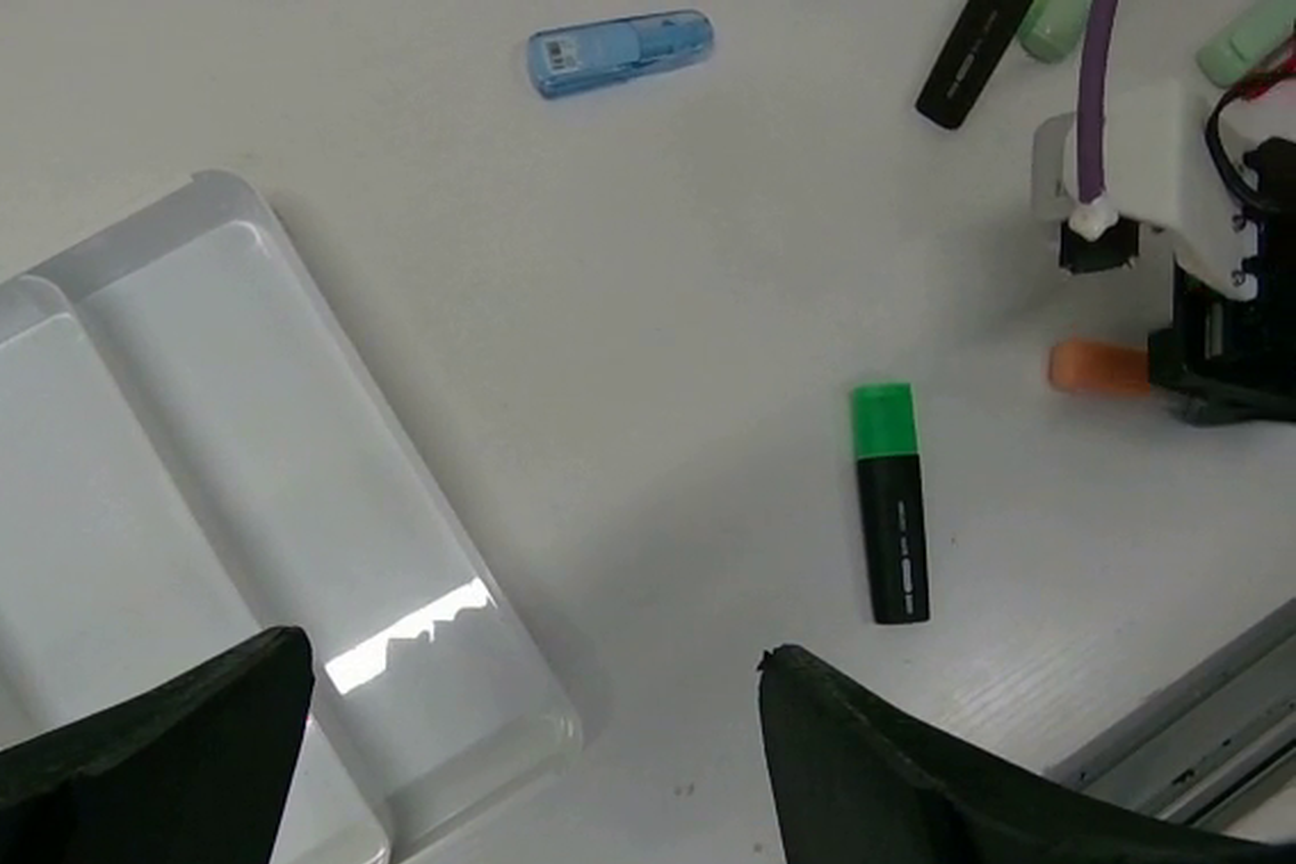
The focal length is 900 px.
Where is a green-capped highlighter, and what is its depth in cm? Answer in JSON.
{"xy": [888, 457], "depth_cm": 38.4}
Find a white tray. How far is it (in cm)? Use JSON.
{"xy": [138, 457], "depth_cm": 36.2}
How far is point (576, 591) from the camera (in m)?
0.38
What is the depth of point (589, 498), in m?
0.38
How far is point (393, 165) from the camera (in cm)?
38.7
